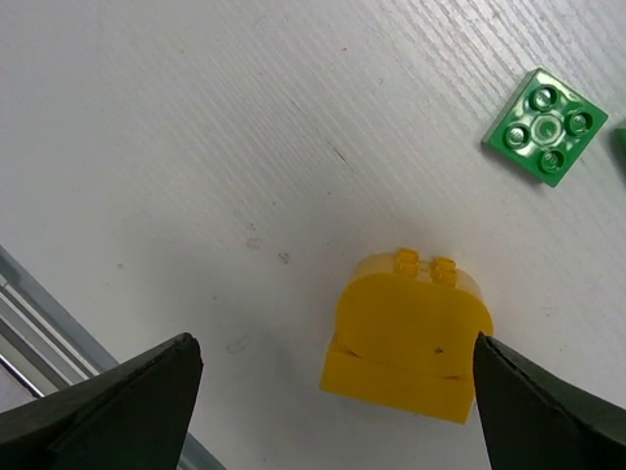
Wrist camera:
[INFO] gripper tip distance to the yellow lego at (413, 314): 6 centimeters.
